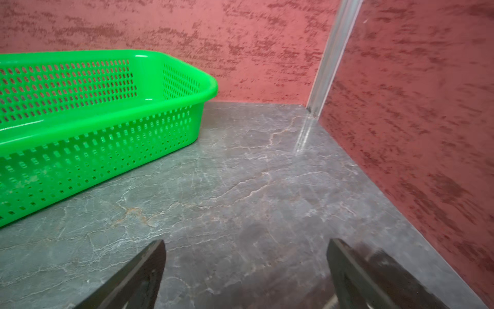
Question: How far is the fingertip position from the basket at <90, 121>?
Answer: 170mm

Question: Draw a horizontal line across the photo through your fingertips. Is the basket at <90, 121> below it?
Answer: no

